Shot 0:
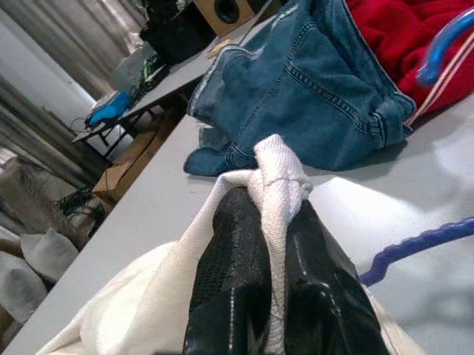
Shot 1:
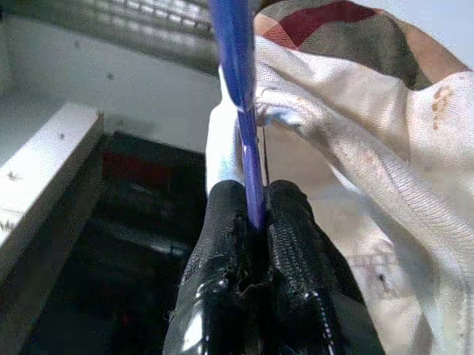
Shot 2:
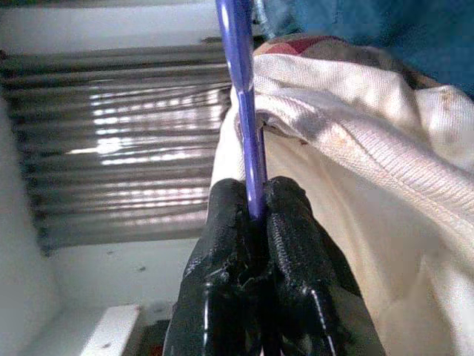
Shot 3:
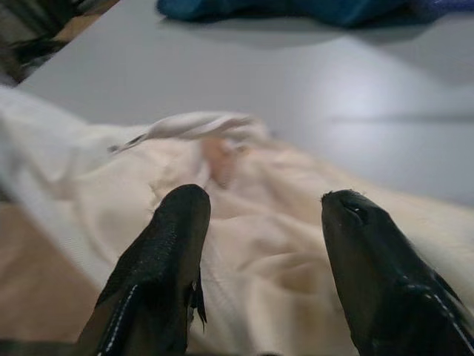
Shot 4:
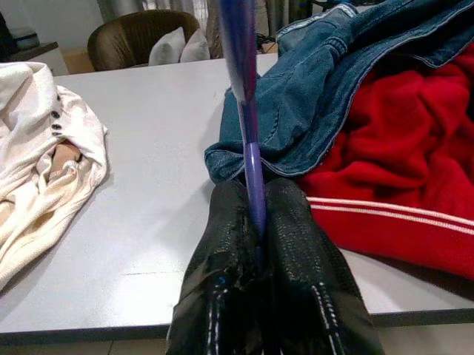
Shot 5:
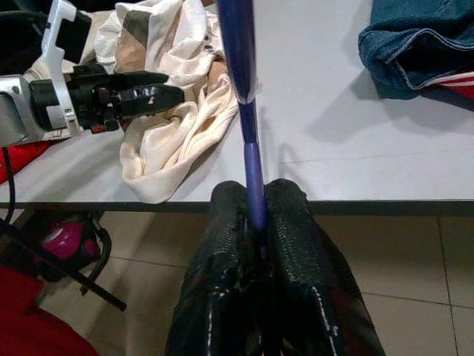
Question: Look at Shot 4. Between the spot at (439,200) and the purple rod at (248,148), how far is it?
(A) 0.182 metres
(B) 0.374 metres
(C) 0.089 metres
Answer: A

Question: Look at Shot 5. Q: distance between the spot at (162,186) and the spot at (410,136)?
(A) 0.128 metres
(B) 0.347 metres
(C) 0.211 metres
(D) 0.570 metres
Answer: C

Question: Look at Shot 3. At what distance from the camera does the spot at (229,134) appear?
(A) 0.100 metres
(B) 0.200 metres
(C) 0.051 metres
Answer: B

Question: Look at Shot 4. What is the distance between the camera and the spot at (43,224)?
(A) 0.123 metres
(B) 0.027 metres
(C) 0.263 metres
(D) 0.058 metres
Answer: C

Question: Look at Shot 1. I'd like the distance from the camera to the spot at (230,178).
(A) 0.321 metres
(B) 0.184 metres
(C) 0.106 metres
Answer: C

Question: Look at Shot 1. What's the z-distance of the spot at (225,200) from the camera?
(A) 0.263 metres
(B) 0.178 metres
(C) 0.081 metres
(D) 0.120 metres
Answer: C

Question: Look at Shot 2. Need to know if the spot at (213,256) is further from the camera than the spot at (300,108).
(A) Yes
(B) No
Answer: B

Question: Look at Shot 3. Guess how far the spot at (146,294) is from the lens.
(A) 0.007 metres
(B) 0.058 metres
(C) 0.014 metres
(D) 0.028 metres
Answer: B

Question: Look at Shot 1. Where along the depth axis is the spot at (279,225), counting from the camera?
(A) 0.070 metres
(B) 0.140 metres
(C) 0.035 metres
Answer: A

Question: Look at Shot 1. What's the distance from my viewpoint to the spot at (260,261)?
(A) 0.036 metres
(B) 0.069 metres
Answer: B

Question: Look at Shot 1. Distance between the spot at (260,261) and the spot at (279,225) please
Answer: 0.009 metres

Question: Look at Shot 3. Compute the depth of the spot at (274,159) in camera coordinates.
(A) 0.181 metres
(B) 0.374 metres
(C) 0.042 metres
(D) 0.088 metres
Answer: A

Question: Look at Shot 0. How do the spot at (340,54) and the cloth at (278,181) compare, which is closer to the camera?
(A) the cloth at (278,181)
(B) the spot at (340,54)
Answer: A

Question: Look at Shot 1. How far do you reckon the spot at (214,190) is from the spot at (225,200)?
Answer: 0.010 metres

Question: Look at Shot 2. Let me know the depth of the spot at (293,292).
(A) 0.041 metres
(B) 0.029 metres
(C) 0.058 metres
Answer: C

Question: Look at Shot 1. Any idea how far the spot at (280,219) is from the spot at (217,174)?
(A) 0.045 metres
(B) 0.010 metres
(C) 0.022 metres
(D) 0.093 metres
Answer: A

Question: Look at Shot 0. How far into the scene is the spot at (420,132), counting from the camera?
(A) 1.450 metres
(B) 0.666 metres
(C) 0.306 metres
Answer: C

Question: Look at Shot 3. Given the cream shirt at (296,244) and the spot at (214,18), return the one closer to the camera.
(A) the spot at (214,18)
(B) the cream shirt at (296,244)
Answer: B

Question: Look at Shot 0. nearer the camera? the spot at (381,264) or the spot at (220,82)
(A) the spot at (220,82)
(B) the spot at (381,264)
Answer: B

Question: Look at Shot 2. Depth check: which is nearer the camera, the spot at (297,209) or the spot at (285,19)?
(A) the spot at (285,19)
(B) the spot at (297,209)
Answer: B

